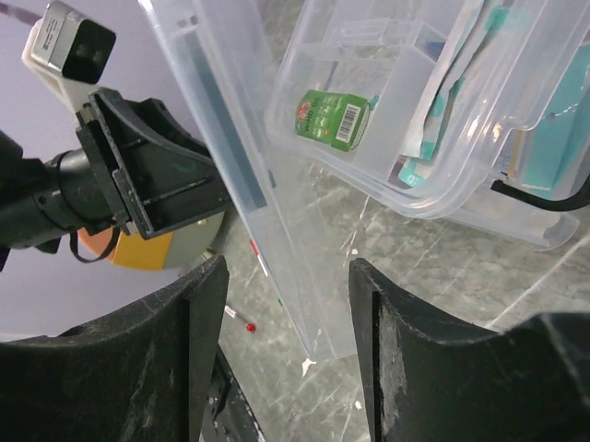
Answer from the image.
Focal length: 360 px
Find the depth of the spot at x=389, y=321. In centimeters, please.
8.1
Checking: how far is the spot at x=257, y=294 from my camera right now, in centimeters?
52.3
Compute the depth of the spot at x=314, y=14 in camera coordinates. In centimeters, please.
27.6
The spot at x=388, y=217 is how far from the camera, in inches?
13.4
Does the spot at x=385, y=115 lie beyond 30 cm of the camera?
No.
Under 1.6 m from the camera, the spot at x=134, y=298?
Yes.
